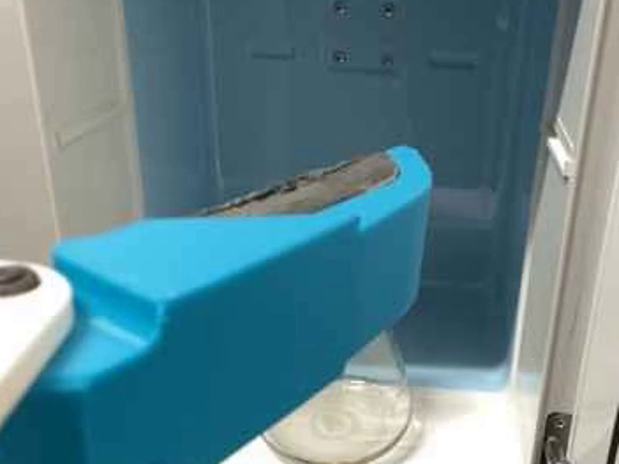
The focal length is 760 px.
Next, the distance between the flask near (346, 427) and the spot at pixel (575, 124). Reply in plain English.

Estimated: 18.7 cm.

how far away is the flask near (346, 427) from the camera in this shot
Reply in plain English.

Maybe 38.1 cm.

Determine the distance from the spot at pixel (545, 196) to the spot at pixel (595, 173). Reply in plain English.

Around 5.9 cm, point to point.

